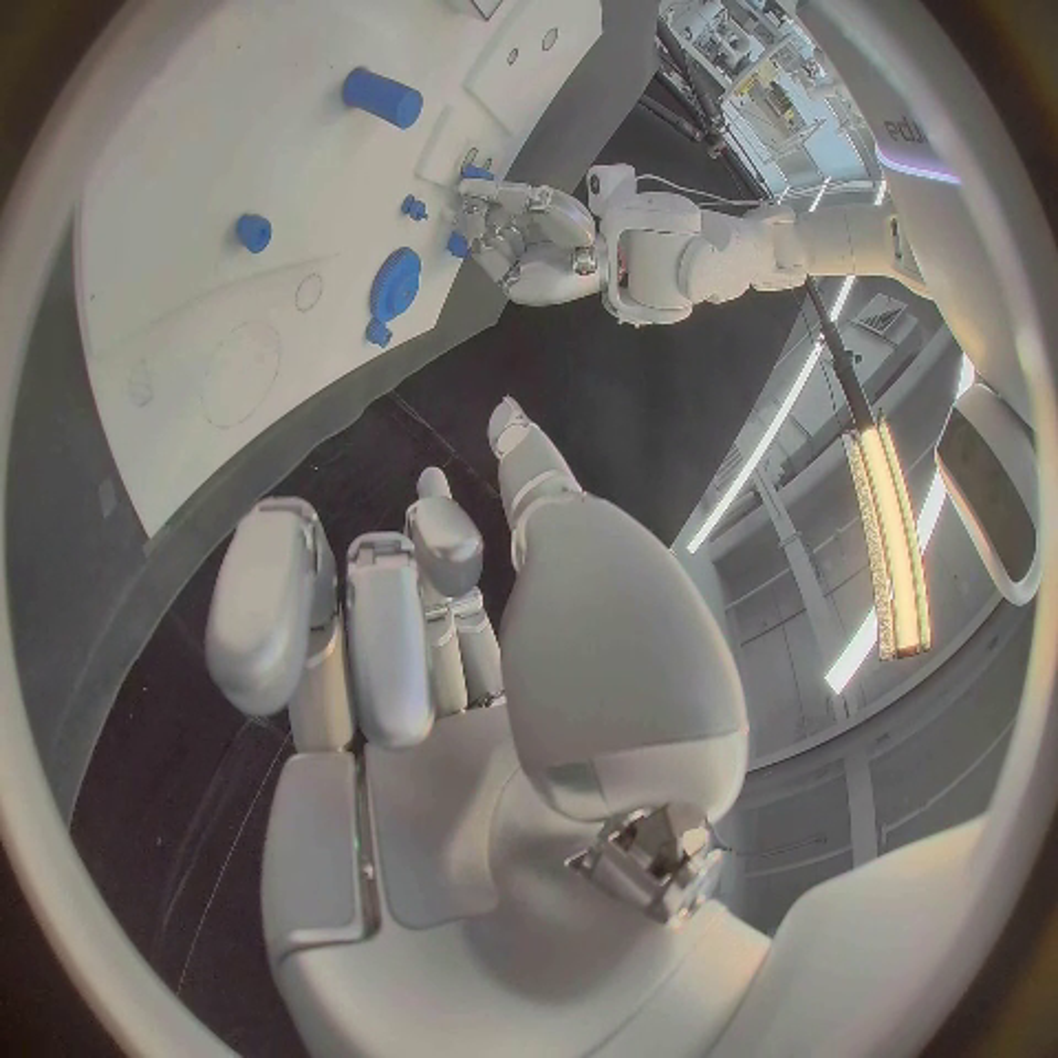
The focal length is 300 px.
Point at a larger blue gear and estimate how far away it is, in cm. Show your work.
Location: (395, 287)
Edge pixels: (379, 318), (412, 253)
Span in the image = √((412 - 379)² + (318 - 253)²) = 73 px
Physical span ≈ 5.6 cm
Distance = focal length · physical span / span in the image = 300 · 5.6 / 73 = 23.0 cm
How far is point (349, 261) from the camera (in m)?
0.160
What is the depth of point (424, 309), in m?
0.331
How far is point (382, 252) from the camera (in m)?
0.187
